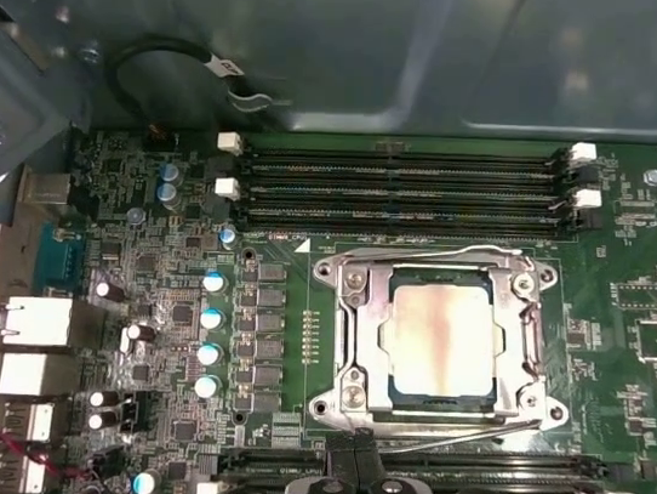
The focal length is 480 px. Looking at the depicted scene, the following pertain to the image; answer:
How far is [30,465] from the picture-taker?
0.166 meters

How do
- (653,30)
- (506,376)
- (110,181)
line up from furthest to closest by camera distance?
1. (110,181)
2. (506,376)
3. (653,30)

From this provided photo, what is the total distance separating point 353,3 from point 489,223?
0.106 metres

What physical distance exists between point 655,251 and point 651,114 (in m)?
0.058

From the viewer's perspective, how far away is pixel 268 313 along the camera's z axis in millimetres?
194

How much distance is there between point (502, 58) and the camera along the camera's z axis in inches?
6.67

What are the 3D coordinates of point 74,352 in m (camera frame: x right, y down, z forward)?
(-0.098, 0.041, 0.182)

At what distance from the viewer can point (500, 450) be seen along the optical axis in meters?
0.184

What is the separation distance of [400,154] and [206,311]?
0.348 feet

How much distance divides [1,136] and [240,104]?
87mm

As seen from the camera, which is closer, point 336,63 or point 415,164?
point 336,63

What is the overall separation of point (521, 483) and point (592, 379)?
0.169 feet

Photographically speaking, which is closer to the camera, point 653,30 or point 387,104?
point 653,30

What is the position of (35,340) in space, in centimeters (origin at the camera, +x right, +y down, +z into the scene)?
(-10.2, 3.2, 16.3)

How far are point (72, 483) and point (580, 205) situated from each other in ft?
0.737

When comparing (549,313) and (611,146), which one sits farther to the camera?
(611,146)

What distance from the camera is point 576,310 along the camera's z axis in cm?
20.1

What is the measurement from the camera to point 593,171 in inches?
7.78

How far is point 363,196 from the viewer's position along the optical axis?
20.8 cm

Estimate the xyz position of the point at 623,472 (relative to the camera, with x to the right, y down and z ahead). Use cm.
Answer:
(10.5, 8.0, 16.8)

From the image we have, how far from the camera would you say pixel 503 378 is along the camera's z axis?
0.610 feet

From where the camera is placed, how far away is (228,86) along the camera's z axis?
0.620 feet

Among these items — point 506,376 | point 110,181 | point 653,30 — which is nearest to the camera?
point 653,30
